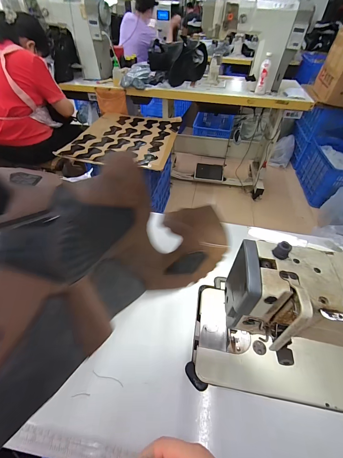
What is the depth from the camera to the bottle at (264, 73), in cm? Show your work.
Opposite edges: (269, 52), (258, 94)
True size across the view ≈ 27.2 cm
Apparent size = √((269 − 258)² + (94 − 52)²) = 43 px
Focal length ≈ 220 px
Depth = focal length × true size ÷ apparent size = 220 × 27.2 ÷ 43 = 139.2 cm
